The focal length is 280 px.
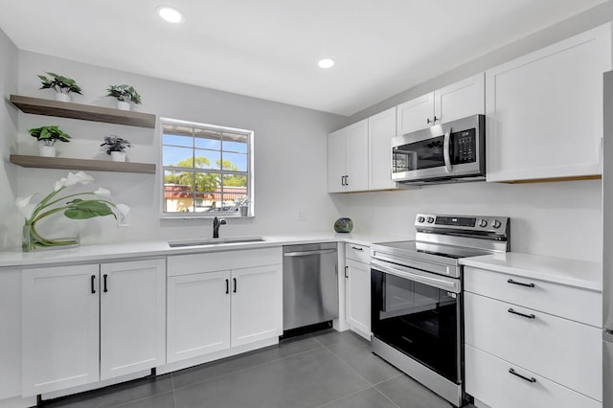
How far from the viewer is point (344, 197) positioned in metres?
3.87

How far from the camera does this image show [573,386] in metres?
1.34

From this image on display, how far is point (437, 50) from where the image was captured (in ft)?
7.45

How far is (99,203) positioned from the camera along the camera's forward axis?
2.11 metres

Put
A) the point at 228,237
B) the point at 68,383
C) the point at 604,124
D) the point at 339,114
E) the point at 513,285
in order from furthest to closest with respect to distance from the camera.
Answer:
the point at 339,114 → the point at 228,237 → the point at 68,383 → the point at 513,285 → the point at 604,124

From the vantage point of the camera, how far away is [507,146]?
1.87 m

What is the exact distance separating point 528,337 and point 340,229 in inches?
78.6

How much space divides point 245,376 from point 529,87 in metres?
2.82

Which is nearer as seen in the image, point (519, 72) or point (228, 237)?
point (519, 72)

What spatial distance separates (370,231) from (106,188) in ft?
9.18

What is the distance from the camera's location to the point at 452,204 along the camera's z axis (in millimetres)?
2539

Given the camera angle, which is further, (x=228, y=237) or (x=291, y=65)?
(x=228, y=237)

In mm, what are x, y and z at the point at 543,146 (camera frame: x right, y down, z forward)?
(1440, -352, 1693)

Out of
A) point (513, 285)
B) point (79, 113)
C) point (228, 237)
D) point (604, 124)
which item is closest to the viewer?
point (604, 124)

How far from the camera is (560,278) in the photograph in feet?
4.50

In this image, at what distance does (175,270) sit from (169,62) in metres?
1.80

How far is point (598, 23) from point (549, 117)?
2.34 ft

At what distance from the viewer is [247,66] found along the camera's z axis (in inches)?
99.1

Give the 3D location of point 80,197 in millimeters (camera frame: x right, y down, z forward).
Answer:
(-1954, -54, 2416)

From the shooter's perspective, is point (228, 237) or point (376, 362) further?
point (228, 237)

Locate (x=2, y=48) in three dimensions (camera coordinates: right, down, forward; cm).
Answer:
(-219, -112, 201)

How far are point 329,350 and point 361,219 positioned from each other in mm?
1634

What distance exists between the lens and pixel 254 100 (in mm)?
3244
